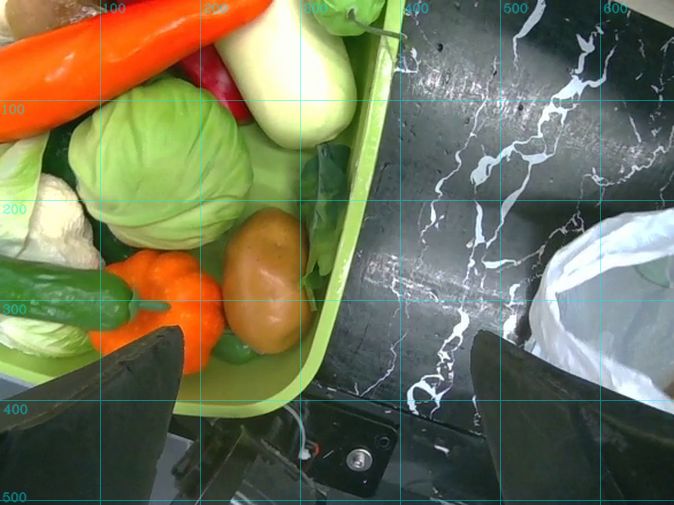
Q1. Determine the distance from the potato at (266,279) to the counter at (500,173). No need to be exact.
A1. about 169 millimeters

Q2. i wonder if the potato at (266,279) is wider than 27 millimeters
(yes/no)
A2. yes

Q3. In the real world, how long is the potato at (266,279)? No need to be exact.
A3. about 86 millimeters

